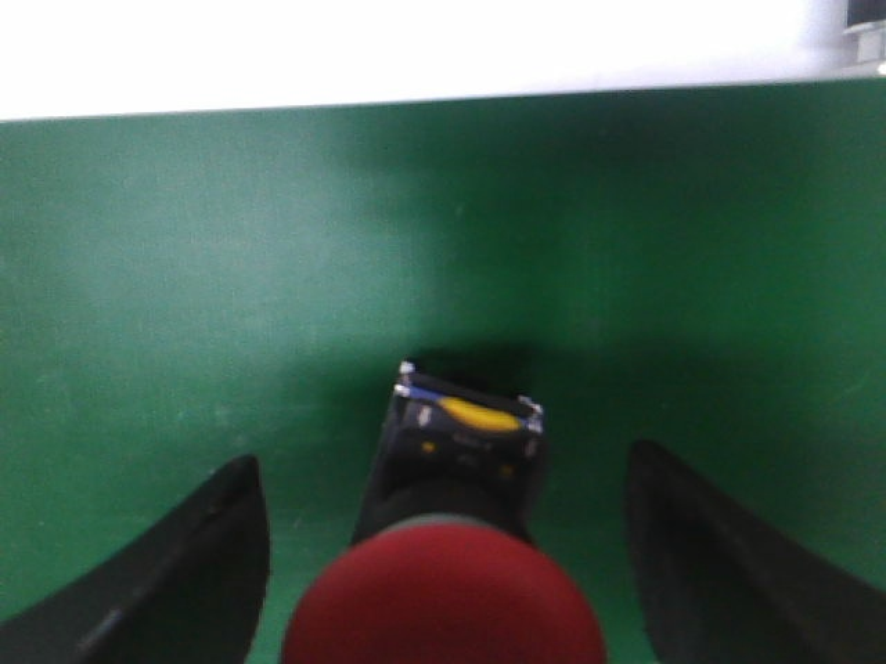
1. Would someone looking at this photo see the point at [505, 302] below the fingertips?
no
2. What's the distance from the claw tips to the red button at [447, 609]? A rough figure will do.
roughly 38 mm
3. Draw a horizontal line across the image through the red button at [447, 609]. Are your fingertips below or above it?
above
